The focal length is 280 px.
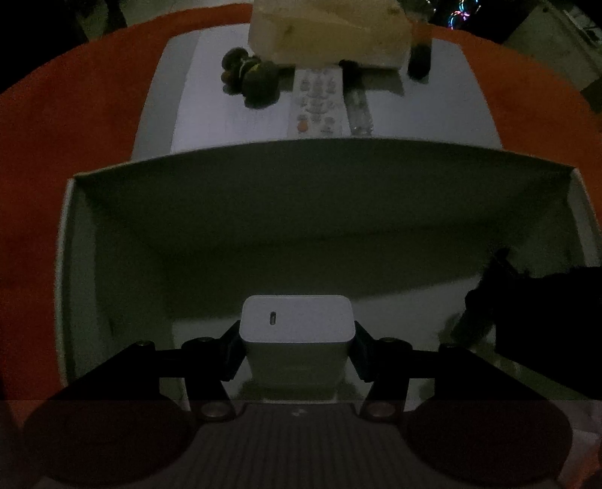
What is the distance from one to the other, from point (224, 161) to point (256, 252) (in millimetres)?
111

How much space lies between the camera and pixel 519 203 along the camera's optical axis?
7.53 inches

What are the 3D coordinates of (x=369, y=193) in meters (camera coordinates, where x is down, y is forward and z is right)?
(-0.040, 0.155, 0.039)

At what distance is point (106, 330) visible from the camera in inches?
4.31

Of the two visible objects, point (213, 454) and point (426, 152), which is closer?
point (213, 454)

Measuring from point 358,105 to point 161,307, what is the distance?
0.776 ft

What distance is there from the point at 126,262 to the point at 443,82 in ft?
1.161

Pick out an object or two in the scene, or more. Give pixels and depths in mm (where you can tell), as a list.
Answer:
- white box [263,211]: 160 mm
- white charger block [297,327]: 126 mm
- orange counter [75,113]
- remote [318,105]: 214 mm

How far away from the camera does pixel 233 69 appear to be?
218mm

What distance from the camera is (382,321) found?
0.214 metres

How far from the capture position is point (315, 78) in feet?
0.712

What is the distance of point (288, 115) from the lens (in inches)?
9.18

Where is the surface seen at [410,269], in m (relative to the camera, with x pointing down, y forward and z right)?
(0.006, 0.221, 0.090)

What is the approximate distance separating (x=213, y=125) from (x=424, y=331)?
0.259 metres

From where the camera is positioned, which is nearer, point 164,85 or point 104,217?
point 104,217

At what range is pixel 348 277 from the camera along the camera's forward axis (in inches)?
8.51

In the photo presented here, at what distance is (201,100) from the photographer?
230 millimetres

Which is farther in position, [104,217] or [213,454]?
[104,217]
